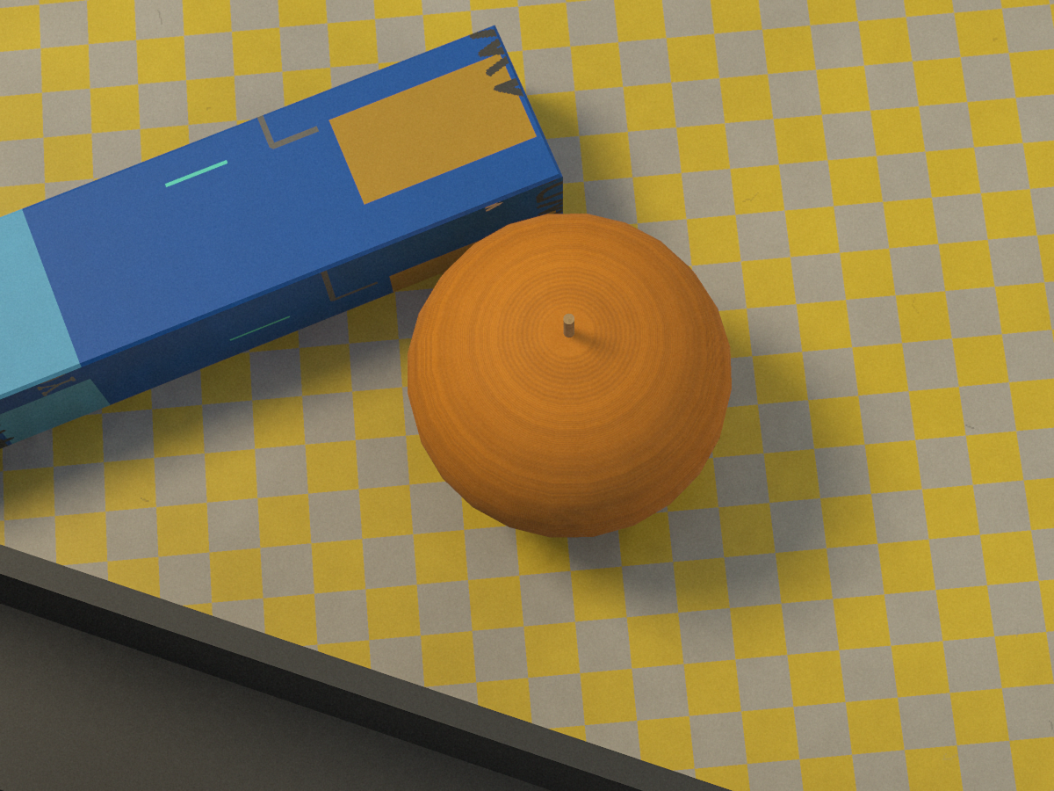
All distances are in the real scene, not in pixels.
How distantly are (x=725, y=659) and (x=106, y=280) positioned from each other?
17.8cm

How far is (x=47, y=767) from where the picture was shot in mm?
548

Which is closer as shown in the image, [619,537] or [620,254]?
[620,254]

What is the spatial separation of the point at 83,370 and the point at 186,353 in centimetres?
2.9

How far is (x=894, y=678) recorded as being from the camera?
0.55 m

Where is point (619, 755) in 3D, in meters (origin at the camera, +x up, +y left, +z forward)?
(-0.076, -0.020, 0.474)

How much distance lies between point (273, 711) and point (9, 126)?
0.570ft

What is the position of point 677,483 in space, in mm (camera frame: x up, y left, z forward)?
(-21, -35, 522)

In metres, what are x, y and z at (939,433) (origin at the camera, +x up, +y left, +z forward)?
(-0.010, -0.105, 0.569)

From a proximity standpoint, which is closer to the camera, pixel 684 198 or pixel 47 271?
pixel 47 271

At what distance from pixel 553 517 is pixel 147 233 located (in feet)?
0.41

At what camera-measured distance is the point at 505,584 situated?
1.839ft

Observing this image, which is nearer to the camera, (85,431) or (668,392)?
(668,392)

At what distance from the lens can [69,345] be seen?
1.774 ft

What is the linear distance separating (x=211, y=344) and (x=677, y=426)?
127mm

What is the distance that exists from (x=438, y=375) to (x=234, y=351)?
0.268ft

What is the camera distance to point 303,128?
0.56 meters

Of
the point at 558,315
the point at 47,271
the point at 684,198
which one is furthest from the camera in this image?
the point at 684,198

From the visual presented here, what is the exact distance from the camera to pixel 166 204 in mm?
550

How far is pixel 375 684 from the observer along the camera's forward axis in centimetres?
47.9

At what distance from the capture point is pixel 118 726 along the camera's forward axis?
550 millimetres

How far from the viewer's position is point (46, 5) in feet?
1.99

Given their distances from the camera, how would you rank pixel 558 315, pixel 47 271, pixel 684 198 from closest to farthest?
pixel 558 315
pixel 47 271
pixel 684 198
